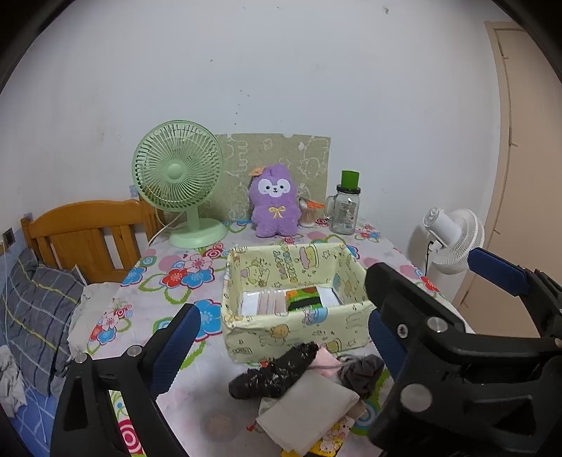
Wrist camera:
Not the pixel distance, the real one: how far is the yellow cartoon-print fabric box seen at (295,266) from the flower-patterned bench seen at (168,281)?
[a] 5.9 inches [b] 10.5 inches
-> [b] 10.5 inches
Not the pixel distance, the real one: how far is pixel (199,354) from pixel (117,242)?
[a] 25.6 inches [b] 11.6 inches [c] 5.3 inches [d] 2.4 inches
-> [a] 25.6 inches
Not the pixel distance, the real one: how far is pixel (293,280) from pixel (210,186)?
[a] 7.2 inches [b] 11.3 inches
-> [b] 11.3 inches
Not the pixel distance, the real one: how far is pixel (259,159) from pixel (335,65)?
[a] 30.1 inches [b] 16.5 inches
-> [b] 16.5 inches
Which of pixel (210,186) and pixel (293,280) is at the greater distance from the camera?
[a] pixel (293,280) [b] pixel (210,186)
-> [b] pixel (210,186)
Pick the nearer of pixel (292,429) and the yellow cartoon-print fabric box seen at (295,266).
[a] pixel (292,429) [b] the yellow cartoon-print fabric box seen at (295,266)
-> [a] pixel (292,429)
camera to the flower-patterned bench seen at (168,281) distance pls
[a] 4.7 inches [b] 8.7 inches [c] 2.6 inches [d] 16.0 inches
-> [d] 16.0 inches
